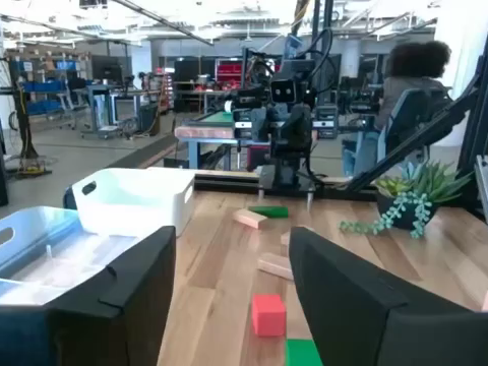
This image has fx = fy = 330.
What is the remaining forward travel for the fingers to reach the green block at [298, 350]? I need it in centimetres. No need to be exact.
13 cm
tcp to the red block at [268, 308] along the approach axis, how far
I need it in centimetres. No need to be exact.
18 cm
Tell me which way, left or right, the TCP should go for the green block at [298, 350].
Right
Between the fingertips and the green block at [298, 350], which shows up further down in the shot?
The green block at [298, 350]
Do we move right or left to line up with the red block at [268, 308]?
Right
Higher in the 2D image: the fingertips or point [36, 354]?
The fingertips
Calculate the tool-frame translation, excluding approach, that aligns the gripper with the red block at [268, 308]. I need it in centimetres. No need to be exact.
Right 5 cm, then down 18 cm
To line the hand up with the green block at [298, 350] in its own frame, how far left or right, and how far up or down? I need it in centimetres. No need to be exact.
Right 7 cm, then down 19 cm
